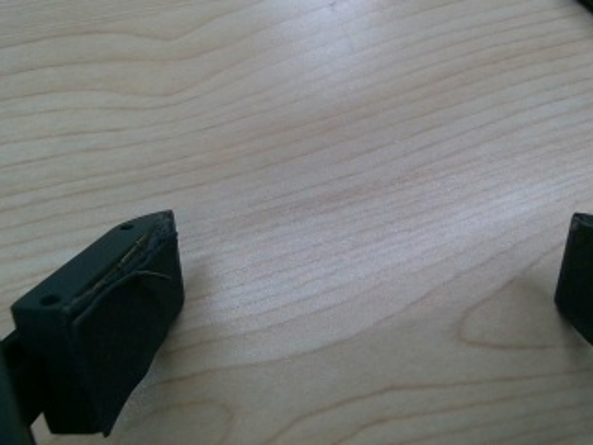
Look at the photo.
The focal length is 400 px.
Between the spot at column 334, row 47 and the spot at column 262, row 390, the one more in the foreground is the spot at column 262, row 390.
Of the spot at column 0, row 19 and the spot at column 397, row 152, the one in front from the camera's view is the spot at column 397, row 152.
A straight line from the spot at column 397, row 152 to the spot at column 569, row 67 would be 0.067 metres long.
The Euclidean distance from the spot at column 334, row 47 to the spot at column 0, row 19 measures 0.117 metres.
